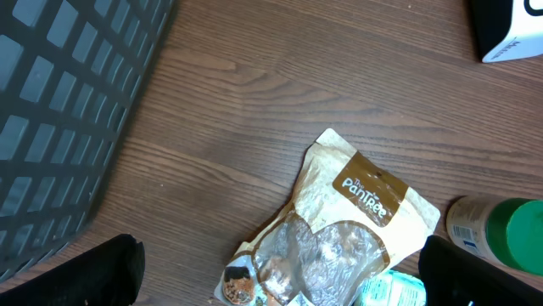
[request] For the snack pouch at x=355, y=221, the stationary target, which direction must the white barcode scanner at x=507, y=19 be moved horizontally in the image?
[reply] left
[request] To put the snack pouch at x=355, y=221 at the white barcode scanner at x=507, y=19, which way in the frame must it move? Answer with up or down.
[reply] up
